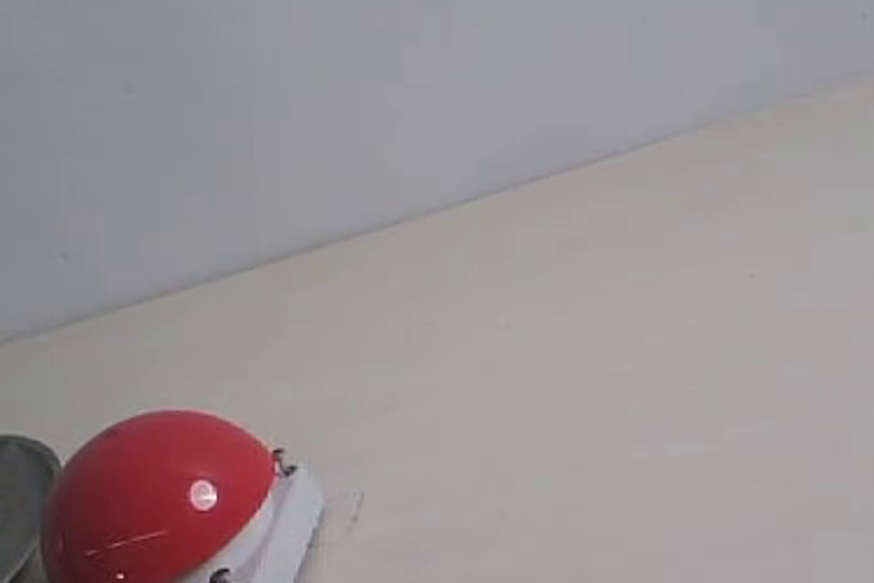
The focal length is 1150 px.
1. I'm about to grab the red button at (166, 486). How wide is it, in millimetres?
About 89 millimetres.
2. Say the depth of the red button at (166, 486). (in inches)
About 16.6 inches.
